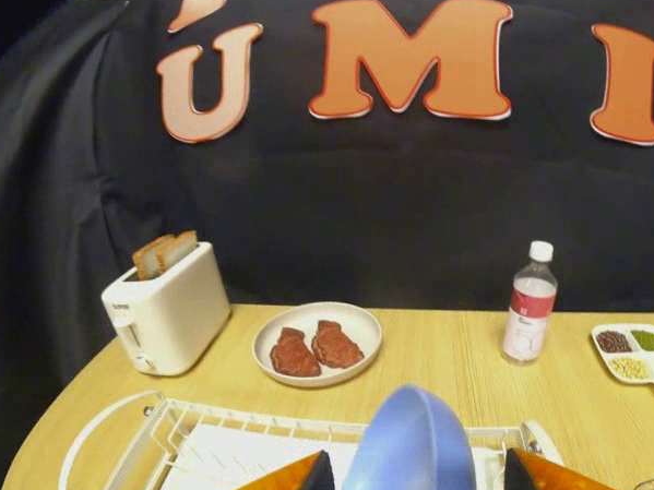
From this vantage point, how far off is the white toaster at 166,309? Depth: 480 millimeters.
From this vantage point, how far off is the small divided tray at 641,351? Depth: 354 millimeters.
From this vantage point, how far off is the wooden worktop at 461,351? Depth: 476 millimeters.
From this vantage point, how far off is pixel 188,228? Depth: 831 millimeters.
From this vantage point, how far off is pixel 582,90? Depth: 454 millimeters.
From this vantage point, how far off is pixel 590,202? Depth: 516 millimeters.
